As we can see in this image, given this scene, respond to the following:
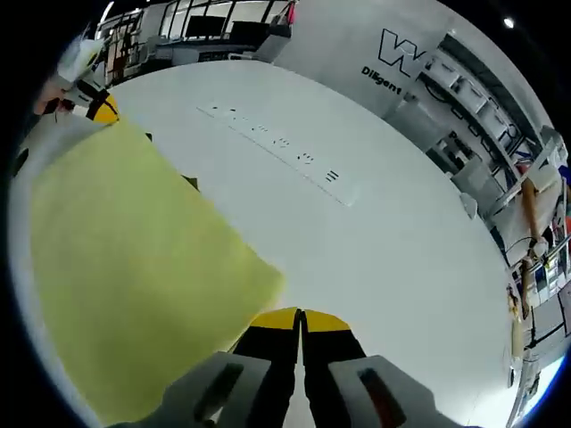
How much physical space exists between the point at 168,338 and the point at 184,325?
1.6 cm

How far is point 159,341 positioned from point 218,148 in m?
0.206

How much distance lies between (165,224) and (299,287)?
120 millimetres

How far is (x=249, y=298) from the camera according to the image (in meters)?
0.120

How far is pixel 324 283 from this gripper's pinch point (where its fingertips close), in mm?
28

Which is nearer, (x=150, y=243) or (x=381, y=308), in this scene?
(x=150, y=243)

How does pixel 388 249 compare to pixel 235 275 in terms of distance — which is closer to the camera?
pixel 235 275

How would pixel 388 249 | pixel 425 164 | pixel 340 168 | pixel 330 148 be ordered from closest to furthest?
pixel 388 249
pixel 340 168
pixel 330 148
pixel 425 164

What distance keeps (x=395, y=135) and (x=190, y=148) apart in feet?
1.997

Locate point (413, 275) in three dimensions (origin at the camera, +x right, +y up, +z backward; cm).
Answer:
(14.4, -6.3, -19.3)

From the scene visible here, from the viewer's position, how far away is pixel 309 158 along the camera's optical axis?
0.246 m

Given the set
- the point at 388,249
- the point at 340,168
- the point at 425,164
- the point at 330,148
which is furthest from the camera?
the point at 425,164

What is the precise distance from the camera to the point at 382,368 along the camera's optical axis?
0.158 ft

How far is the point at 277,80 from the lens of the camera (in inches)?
18.34

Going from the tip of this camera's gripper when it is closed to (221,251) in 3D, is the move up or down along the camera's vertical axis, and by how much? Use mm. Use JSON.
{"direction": "up", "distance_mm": 34}

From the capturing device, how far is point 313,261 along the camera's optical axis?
16.0cm

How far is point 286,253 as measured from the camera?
0.156 meters

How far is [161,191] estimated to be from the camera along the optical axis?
5.48 inches

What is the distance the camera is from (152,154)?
0.515 feet

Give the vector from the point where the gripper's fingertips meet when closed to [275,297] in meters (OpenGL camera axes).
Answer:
(-0.026, 0.002, -0.001)

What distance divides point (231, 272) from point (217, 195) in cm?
7.7

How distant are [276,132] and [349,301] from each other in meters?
0.246

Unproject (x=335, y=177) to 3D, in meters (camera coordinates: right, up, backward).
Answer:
(0.052, 0.060, -0.240)

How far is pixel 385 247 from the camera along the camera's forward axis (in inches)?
7.93

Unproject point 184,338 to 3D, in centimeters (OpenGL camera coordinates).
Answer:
(-7.0, -7.3, -8.7)

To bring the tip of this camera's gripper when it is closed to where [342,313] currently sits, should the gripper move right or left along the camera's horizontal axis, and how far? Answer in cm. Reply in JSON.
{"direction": "right", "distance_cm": 2.7}

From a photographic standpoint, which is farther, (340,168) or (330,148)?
(330,148)
